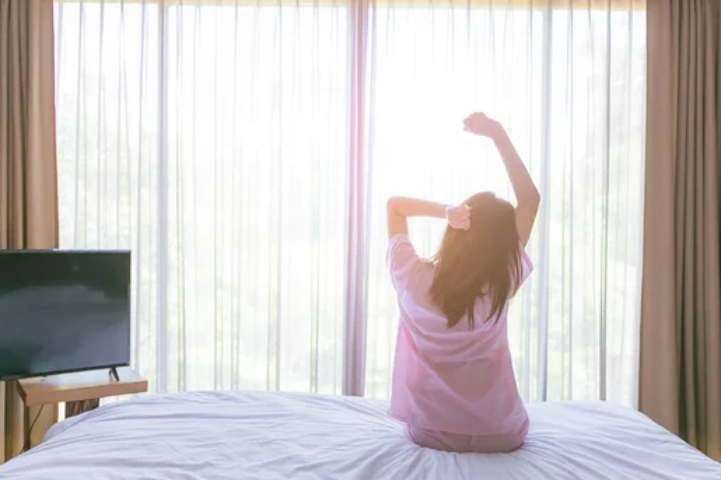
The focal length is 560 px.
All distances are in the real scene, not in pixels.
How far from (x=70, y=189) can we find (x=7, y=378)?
966 millimetres

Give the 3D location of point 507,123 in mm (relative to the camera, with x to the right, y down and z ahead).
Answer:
(743, -587, 2806)

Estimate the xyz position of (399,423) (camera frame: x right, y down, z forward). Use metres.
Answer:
(0.11, 0.51, 1.55)

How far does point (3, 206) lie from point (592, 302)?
2.91m

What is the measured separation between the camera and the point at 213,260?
2813mm

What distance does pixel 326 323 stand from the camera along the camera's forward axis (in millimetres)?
2811

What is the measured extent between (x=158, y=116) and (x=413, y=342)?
6.41 feet

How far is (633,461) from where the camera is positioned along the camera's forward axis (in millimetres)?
1220

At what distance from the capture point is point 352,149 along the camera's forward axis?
9.12 feet

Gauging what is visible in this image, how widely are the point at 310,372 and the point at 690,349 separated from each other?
1884 mm

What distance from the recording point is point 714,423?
2.67 m

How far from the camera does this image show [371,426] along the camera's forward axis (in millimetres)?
1487

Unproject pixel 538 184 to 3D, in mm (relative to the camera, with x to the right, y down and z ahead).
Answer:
(903, -284, 2813)

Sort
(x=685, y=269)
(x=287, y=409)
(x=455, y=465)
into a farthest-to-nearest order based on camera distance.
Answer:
(x=685, y=269) → (x=287, y=409) → (x=455, y=465)

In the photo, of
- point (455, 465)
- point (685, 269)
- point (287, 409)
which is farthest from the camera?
point (685, 269)

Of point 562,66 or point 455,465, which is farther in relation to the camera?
point 562,66

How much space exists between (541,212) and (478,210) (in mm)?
1547

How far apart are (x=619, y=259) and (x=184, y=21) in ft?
8.23

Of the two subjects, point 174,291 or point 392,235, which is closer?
point 392,235

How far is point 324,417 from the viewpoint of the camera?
1.53m

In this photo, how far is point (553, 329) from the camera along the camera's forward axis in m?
2.81

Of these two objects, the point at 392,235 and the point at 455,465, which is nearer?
the point at 455,465

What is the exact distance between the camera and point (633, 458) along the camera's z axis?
49.1 inches
